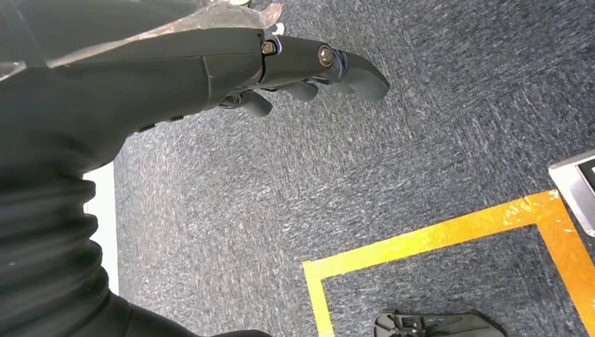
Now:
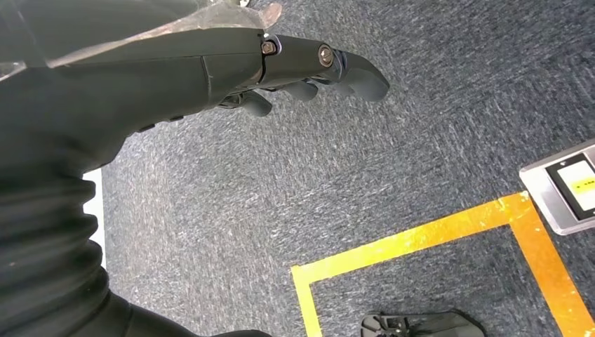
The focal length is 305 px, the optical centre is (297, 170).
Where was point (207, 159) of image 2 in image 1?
[218, 151]
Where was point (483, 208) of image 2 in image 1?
[507, 207]
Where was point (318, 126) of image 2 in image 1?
[333, 119]
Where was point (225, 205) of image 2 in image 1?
[236, 197]
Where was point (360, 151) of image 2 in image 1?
[377, 144]
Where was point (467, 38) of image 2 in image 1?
[495, 27]
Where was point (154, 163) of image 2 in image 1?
[165, 155]
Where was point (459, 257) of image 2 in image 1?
[481, 256]
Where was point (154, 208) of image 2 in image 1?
[165, 200]
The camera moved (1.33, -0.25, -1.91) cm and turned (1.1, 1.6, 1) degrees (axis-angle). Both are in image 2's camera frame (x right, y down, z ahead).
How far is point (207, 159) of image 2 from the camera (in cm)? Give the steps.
In image 1: (218, 151)
Lens distortion: small
Without the rotation = (218, 151) rotated by (-1.1, -1.6, -1) degrees = (209, 158)
Shift in x = 209 - 207 = 2 px, too small to triangulate
Depth ≈ 111.2 cm
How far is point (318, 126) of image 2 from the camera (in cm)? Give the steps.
In image 1: (333, 119)
Lens distortion: small
Without the rotation = (333, 119) rotated by (-1.1, -1.6, -1) degrees = (323, 125)
Shift in x = 323 - 318 = 5 px, too small to triangulate
Depth ≈ 83.1 cm
